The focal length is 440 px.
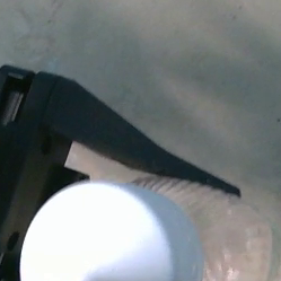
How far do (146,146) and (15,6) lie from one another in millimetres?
286

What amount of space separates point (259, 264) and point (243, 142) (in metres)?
0.145

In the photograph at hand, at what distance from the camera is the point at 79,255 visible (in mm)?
98

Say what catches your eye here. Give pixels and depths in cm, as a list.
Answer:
- white cap [111, 255]: 9.6 cm

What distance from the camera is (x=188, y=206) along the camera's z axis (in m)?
0.156

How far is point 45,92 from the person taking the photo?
0.166 metres

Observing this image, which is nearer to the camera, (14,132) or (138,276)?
(138,276)

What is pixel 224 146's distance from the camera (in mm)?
302

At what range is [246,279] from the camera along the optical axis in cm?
15.9

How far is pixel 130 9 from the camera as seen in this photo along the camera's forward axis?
35.3 centimetres

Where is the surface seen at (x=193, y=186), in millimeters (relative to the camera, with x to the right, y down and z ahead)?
(19, 17, 161)

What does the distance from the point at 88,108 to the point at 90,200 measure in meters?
0.069

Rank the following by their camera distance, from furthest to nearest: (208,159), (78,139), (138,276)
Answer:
(208,159)
(78,139)
(138,276)

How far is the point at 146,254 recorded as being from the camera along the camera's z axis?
0.094m

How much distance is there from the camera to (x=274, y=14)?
1.018 feet

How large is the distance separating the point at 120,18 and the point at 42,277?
0.285 meters

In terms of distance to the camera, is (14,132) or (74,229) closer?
(74,229)

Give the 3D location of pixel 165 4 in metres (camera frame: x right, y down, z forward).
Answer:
(0.018, -0.102, 0.342)
